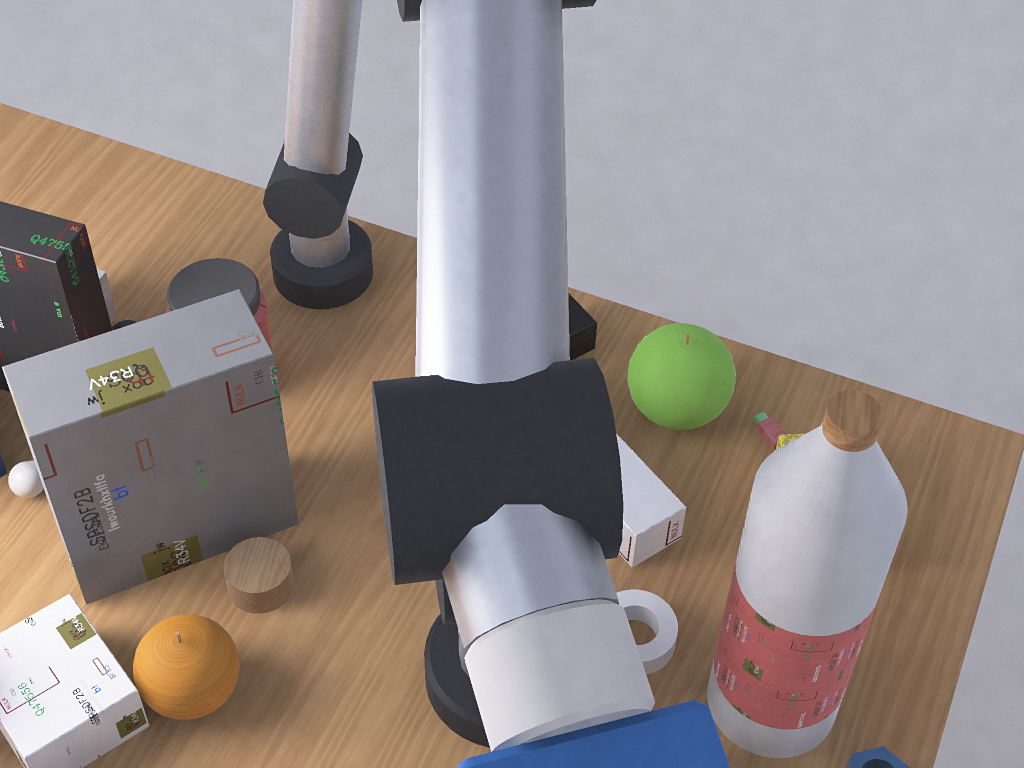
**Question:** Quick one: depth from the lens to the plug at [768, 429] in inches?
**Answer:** Approximately 48.4 inches.

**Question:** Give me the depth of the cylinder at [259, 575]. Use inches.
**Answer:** Close to 43.9 inches.

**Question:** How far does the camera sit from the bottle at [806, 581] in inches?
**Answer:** Maybe 35.5 inches.

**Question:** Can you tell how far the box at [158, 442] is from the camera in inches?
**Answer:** Estimated at 40.9 inches.

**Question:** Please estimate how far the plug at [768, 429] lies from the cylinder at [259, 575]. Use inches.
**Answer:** It's about 15.9 inches.

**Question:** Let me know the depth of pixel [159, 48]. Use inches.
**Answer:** Looks like 109.6 inches.

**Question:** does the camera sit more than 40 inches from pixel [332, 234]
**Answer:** Yes

